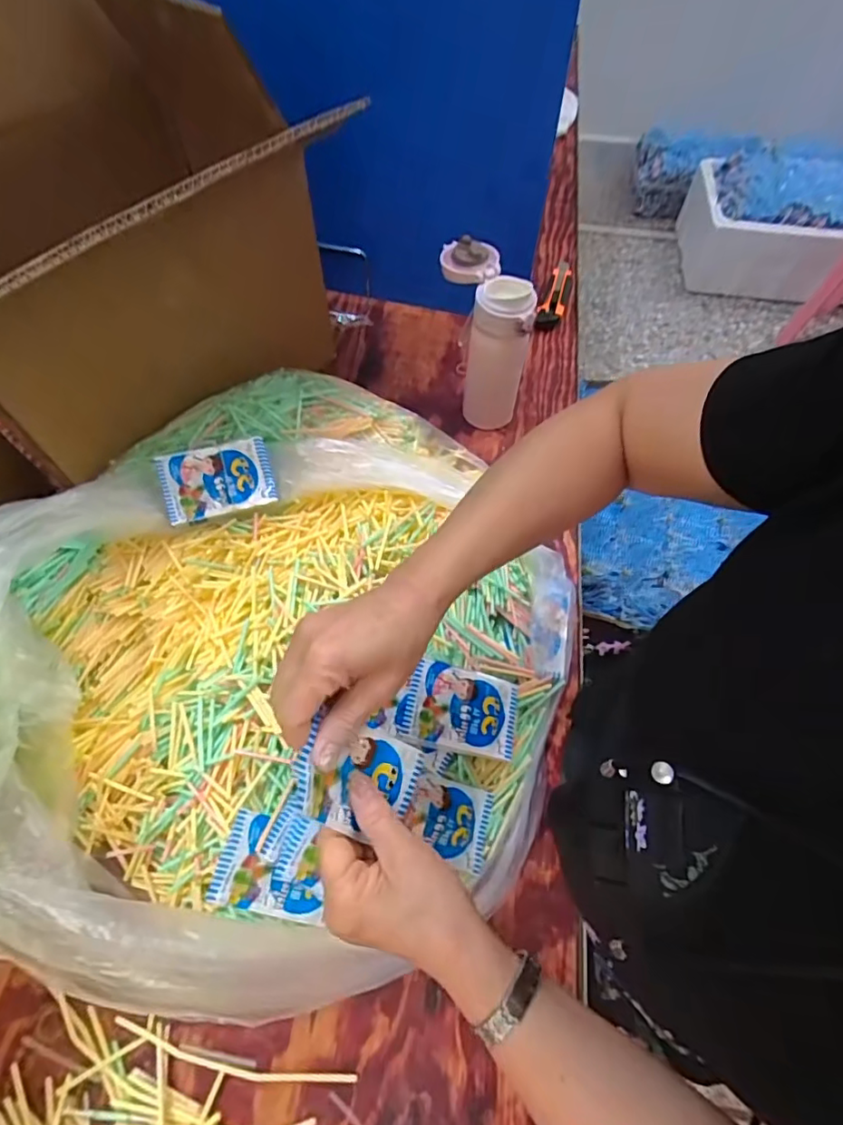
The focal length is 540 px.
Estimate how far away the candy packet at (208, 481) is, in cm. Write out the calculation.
Endpoints: (162, 494), (272, 467)
True span ≈ 11.6 cm
Span in the image = √((272 − 162)² + (494 − 467)²) = 113 px
Depth = focal length × true span / span in the image = 540 × 11.6 / 113 = 55.4 cm
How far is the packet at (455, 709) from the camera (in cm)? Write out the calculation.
Endpoints: (396, 696), (515, 720)
True span ≈ 10.8 cm
Span in the image = √((515 − 396)² + (720 − 696)²) = 121 px
Depth = focal length × true span / span in the image = 540 × 10.8 / 121 = 48.2 cm
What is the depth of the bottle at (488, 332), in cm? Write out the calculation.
Endpoints: (469, 237), (498, 429)
True span ≈ 23.8 cm
Span in the image = √((498 − 469)² + (429 − 237)²) = 194 px
Depth = focal length × true span / span in the image = 540 × 23.8 / 194 = 66.2 cm
